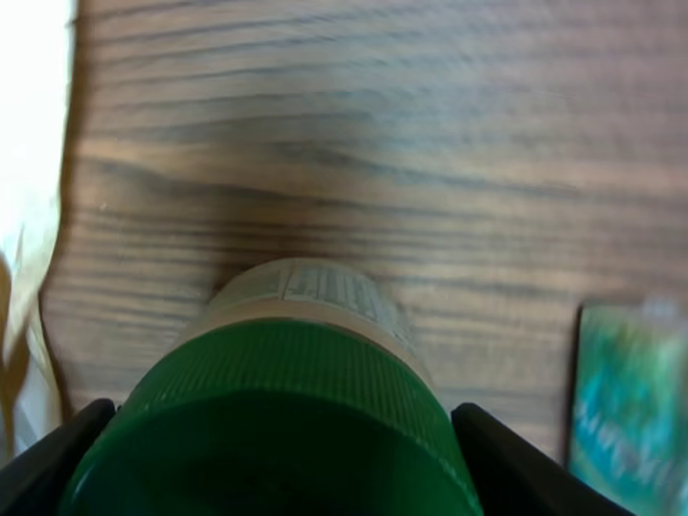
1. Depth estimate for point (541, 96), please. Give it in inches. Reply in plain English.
Measured from the camera, point (541, 96) is 5.4 inches away.
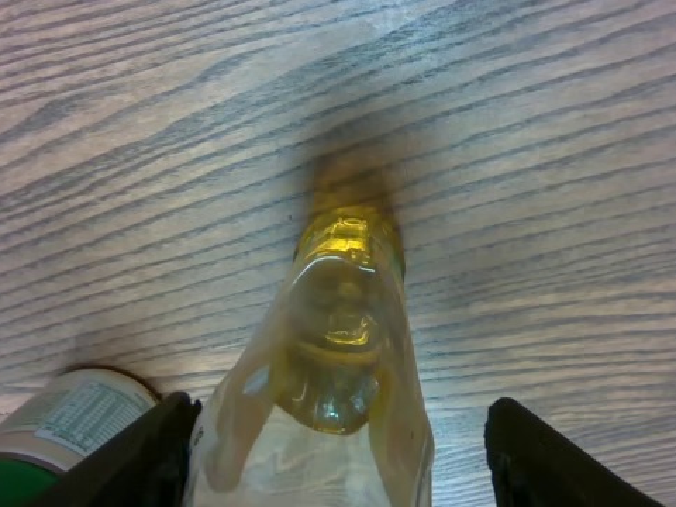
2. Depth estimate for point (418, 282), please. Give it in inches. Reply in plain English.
Measured from the camera, point (418, 282) is 7.7 inches away.
